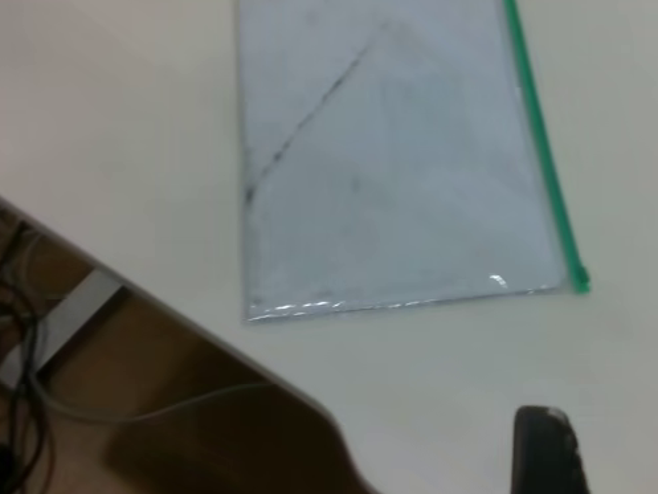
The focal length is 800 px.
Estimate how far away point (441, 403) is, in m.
0.501
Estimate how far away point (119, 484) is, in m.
1.190
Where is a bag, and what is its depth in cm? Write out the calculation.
Location: (395, 142)
Opposite edges: (242, 150), (543, 123)
Size in the image = √((543 − 242)² + (150 − 123)²) = 302 px
Actual size ≈ 22.6 cm
Depth = focal length × actual size / size in the image = 800 × 22.6 / 302 = 59.9 cm
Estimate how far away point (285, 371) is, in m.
0.506
